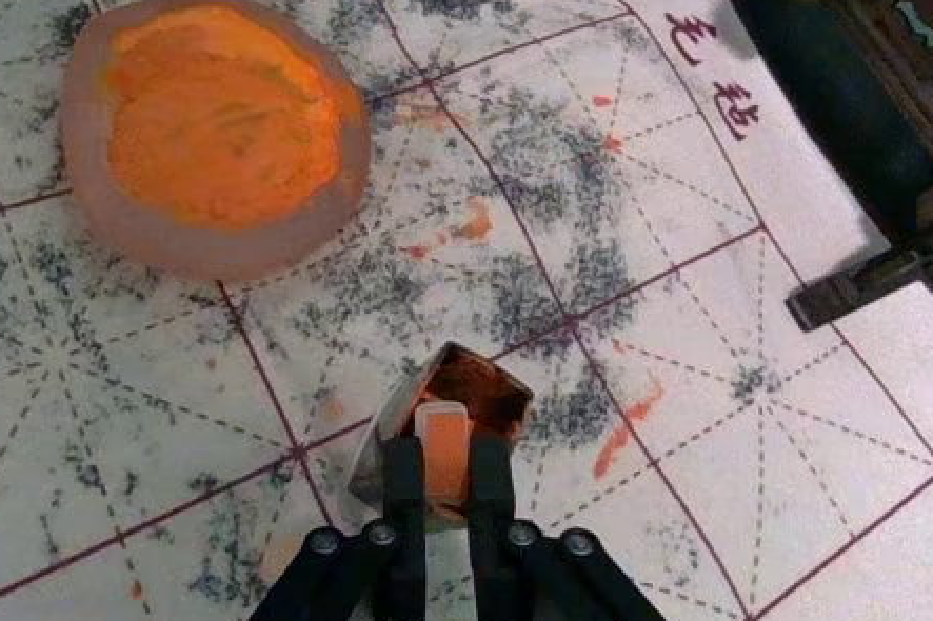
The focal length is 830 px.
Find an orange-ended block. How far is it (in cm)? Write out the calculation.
Pixel: (447, 428)
Opposite edges: (443, 401), (443, 510)
Size in pixels = 510 - 401 = 109 px
Real size ~ 2.0 cm
Depth = focal length * real size / size in pixels = 830 * 2.0 / 109 = 15.2 cm
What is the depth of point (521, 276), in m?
0.271
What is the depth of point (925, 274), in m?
0.320
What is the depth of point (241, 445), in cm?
22.4
